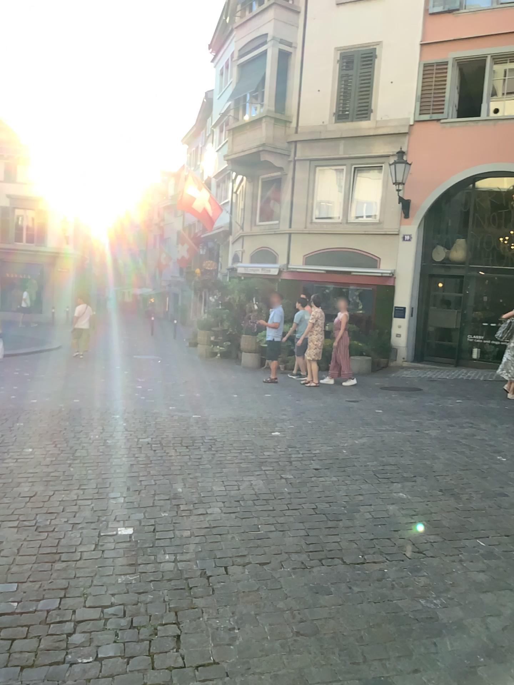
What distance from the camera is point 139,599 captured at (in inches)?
104

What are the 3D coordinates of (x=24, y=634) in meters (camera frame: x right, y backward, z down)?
(-0.95, -2.34, 1.22)

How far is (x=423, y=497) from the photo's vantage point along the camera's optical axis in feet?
13.9

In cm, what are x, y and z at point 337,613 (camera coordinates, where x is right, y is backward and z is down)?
(36, -256, 124)

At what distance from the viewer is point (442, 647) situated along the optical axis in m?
2.31

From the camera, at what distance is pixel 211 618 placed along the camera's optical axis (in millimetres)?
2492

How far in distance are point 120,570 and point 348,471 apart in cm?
239

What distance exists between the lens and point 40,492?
4020 millimetres

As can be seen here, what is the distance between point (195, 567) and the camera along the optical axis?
298 cm

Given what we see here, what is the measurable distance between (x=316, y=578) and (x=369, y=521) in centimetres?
92

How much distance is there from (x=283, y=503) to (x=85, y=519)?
1.32 metres

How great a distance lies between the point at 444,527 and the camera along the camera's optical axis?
3658mm

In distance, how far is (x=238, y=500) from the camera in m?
4.02

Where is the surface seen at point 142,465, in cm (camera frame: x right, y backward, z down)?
(-93, -470, 107)

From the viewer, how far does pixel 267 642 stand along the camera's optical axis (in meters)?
2.32
